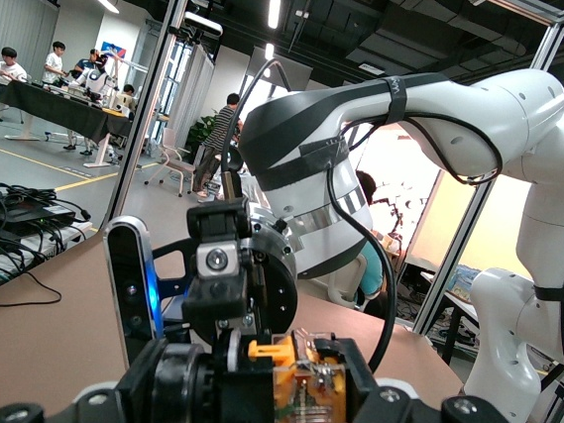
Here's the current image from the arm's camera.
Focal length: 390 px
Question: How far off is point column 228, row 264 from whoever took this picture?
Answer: 18.7 cm.

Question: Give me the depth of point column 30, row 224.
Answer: 109.7 cm.

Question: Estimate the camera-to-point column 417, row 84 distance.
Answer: 44.8 cm.

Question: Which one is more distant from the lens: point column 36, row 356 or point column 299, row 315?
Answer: Point column 299, row 315.

